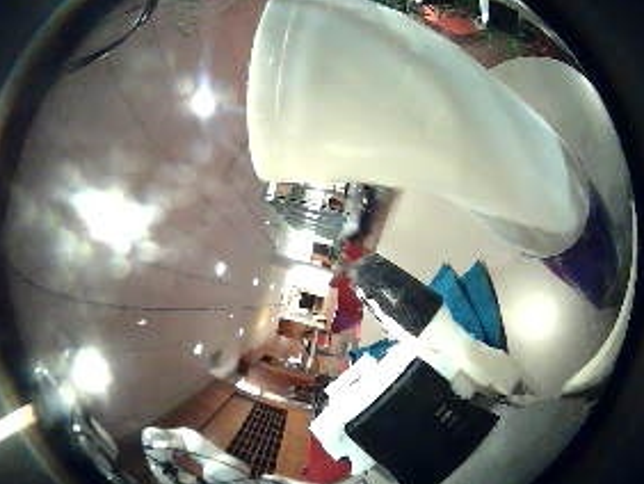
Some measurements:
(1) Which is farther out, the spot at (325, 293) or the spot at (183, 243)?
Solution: the spot at (325, 293)
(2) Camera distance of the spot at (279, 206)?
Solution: 526 centimeters
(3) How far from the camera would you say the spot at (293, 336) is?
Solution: 532 centimeters
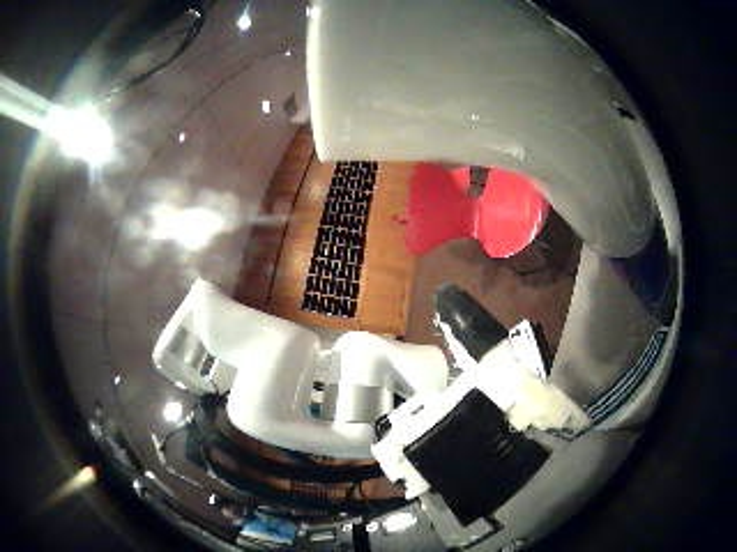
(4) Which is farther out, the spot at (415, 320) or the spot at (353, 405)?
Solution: the spot at (415, 320)
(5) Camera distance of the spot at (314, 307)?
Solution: 294 centimeters
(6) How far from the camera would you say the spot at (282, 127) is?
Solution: 281 centimeters
